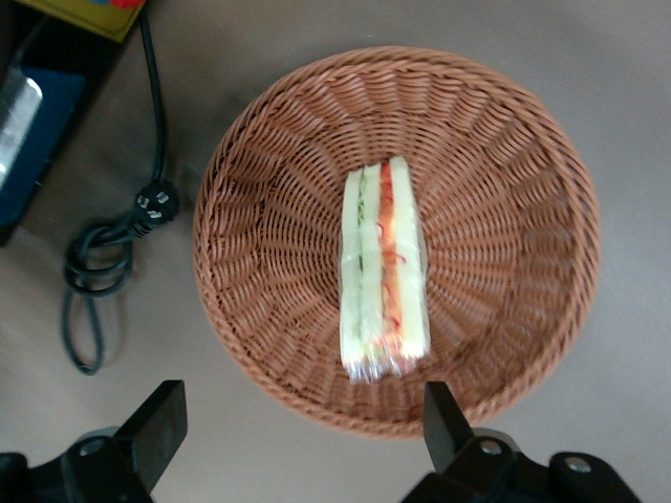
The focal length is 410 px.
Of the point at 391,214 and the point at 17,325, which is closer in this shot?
the point at 391,214

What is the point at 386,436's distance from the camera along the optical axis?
32.6 centimetres

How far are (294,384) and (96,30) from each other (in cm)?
30.6

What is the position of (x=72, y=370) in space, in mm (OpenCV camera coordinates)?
(-283, 121, 430)

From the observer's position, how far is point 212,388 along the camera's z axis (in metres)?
0.410

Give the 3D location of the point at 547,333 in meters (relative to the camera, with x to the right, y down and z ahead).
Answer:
(0.152, 0.056, 0.293)

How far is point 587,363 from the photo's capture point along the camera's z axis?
0.347 m

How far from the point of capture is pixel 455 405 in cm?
12.8

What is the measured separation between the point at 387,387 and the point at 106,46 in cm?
35.5

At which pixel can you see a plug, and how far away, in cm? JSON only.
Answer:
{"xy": [104, 240], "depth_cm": 37.0}

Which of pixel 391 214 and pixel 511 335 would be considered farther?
pixel 511 335

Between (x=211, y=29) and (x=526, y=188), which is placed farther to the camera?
(x=211, y=29)

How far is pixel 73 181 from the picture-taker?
37.6 centimetres

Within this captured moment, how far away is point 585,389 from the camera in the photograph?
0.352 m

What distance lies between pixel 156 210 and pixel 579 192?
32.0cm

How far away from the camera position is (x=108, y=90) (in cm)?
35.0

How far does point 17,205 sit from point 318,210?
0.855 feet

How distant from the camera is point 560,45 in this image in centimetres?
29.4

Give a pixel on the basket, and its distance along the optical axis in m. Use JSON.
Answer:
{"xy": [262, 346], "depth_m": 0.343}

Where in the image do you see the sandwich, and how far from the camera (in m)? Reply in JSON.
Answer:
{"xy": [384, 266], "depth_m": 0.253}
